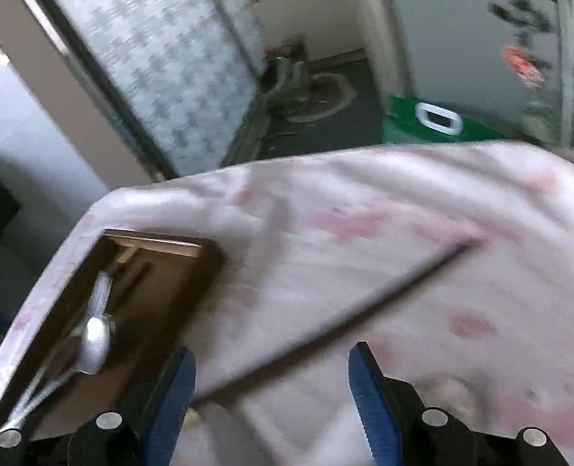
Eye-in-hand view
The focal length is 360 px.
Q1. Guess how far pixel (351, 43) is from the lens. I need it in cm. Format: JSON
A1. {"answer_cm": 182.2}

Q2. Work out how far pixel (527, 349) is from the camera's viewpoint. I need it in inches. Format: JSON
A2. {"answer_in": 6.5}

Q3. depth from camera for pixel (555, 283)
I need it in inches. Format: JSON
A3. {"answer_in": 7.1}

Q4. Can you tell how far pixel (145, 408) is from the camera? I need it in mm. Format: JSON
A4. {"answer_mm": 79}

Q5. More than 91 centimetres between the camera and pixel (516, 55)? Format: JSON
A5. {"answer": false}

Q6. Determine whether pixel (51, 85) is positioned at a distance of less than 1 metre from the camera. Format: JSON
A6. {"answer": true}

